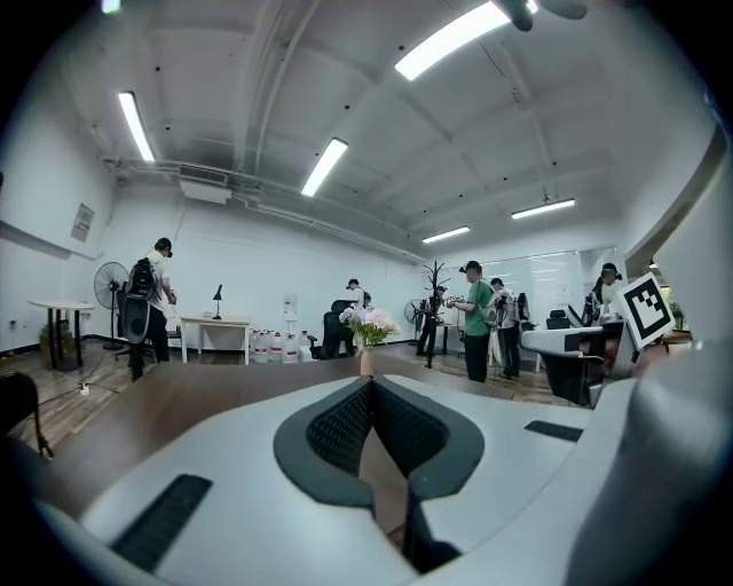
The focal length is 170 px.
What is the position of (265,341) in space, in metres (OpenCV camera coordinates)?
(-1.713, 0.849, 2.573)

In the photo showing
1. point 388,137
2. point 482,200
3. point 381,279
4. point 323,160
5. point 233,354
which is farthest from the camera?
point 381,279

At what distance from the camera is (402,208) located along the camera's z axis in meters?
4.22

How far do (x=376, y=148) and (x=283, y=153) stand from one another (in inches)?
61.00

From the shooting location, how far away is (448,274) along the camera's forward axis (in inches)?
188.09

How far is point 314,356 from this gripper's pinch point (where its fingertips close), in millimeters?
2180

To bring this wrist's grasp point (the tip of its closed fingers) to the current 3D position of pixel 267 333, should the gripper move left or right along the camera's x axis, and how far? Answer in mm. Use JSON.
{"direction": "left", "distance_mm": 1718}

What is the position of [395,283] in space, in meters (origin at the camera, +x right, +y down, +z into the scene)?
(0.794, -0.217, 4.967)

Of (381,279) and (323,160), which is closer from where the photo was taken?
(323,160)

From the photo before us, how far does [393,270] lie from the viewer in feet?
16.31

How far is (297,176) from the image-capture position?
9.450ft

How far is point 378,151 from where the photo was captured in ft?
8.09

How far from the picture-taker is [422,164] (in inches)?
105.10

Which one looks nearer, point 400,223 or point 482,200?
point 482,200

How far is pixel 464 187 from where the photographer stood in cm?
311.4

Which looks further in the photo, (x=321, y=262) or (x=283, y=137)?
(x=321, y=262)

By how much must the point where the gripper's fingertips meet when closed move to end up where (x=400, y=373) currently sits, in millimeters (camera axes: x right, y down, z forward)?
(137, 324, 625)

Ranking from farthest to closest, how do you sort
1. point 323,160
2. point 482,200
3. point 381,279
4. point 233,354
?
point 381,279 → point 482,200 → point 233,354 → point 323,160

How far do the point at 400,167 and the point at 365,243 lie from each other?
1853 millimetres

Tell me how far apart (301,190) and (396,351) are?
372.3 centimetres

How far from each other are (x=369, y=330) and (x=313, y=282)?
3104 millimetres

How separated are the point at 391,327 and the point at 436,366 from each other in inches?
112.98

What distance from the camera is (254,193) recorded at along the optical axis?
8.185ft

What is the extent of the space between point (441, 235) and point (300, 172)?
128.46 inches

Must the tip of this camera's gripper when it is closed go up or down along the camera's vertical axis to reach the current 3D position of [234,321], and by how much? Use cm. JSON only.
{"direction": "down", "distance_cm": 38.0}

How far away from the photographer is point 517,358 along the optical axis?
2.34 m

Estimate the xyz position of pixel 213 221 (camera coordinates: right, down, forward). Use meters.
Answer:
(-2.859, -1.285, 2.446)
